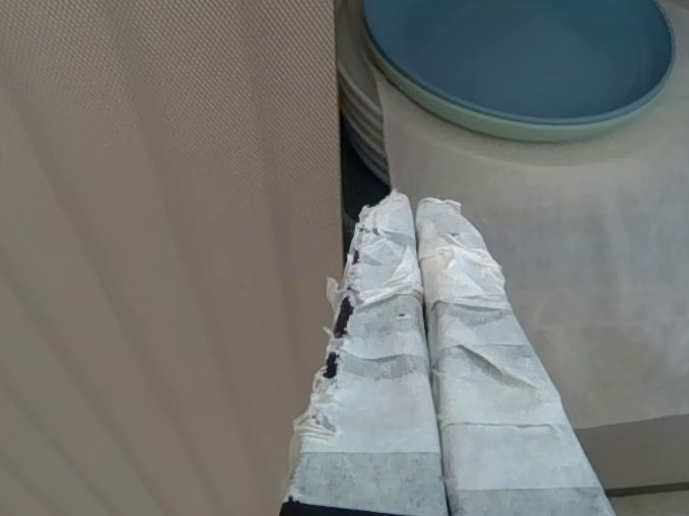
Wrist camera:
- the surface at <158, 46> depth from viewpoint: 9 in
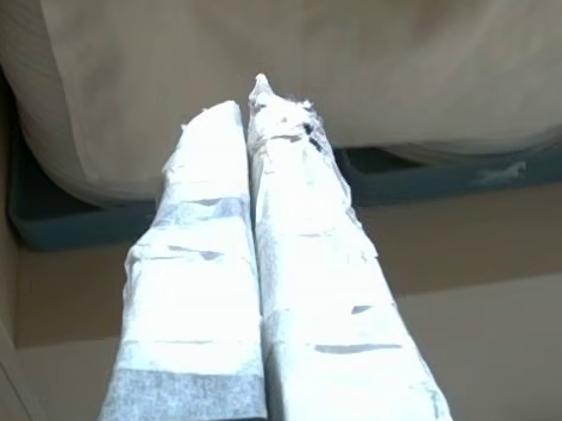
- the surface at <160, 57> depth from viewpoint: 18 in
